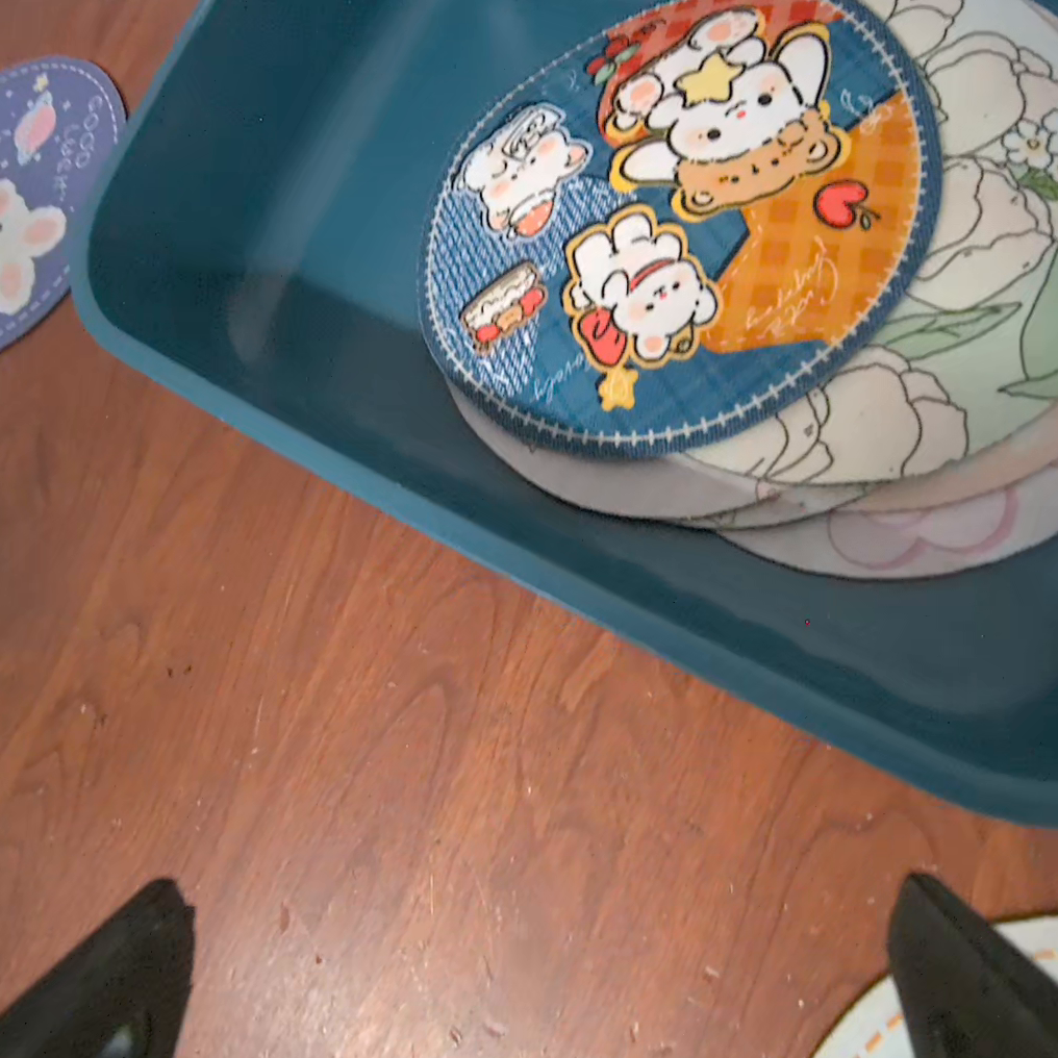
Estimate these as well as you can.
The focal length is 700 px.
the blue-and-orange bunny coaster located at <675, 216> breadth: 0.178 metres
the blue-and-orange bunny coaster located at <675, 216> distance from viewpoint: 0.235 metres
